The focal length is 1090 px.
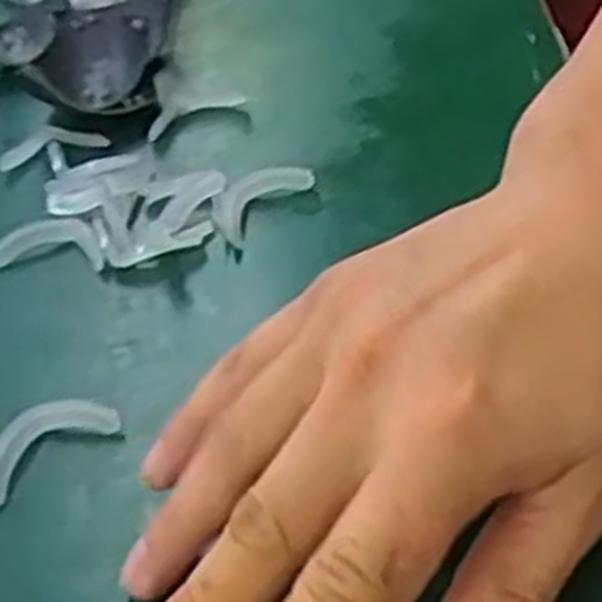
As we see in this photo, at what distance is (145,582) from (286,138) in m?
0.218

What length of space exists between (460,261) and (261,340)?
62 millimetres

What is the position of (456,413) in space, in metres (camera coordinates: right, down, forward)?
(0.036, 0.026, 0.250)

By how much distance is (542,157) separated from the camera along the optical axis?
30.2 centimetres

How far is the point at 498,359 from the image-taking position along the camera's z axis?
257mm

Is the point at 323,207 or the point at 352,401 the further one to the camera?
the point at 323,207

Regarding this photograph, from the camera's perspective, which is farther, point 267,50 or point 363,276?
point 267,50

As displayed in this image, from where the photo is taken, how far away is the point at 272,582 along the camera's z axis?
0.266m

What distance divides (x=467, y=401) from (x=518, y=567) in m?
0.044

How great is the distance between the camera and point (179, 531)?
0.294 m

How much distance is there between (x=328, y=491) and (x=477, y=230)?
8.2cm

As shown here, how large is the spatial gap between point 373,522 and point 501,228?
89mm

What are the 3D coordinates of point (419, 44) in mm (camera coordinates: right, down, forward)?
(55, -118, 500)

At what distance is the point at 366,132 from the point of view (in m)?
0.450

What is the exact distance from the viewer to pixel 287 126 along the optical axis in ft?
1.521

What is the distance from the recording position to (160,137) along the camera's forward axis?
1.529ft

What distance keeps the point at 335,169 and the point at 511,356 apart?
0.622 ft

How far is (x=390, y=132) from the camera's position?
1.470 feet

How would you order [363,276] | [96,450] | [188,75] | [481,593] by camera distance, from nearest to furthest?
1. [481,593]
2. [363,276]
3. [96,450]
4. [188,75]

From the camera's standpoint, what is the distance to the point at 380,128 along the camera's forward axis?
45.1 centimetres

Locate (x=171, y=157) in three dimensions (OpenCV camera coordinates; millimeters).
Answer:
(-54, -60, 454)

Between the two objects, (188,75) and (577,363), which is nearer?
(577,363)

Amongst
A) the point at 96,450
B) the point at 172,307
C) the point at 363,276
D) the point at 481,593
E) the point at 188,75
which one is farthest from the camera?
the point at 188,75
